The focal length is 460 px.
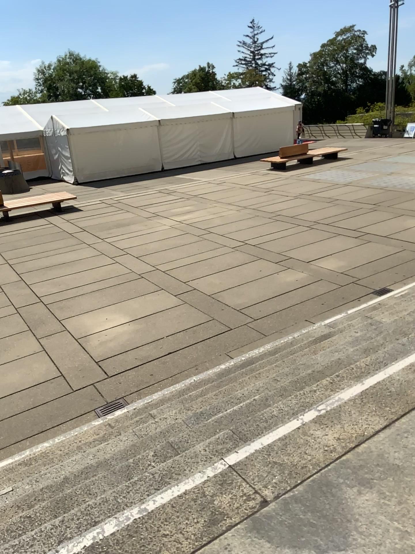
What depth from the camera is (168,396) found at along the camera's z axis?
13.8ft

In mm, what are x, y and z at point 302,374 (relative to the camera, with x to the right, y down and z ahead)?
(707, 761, 3371)

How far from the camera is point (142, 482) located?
7.37ft

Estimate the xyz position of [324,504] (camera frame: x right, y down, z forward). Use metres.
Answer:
(0.47, 0.94, 1.84)

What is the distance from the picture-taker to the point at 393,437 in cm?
215

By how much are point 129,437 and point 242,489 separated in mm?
1369

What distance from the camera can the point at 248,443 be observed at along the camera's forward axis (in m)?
2.27

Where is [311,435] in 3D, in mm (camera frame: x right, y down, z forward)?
(512, 801, 2238)

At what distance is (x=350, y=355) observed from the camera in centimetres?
345

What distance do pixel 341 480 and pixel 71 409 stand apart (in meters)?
3.30

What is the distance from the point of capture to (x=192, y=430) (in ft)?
9.10

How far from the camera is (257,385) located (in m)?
3.47

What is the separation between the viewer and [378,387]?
8.38 ft

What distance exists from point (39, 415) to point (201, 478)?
2.98 m

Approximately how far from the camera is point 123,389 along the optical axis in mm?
4883
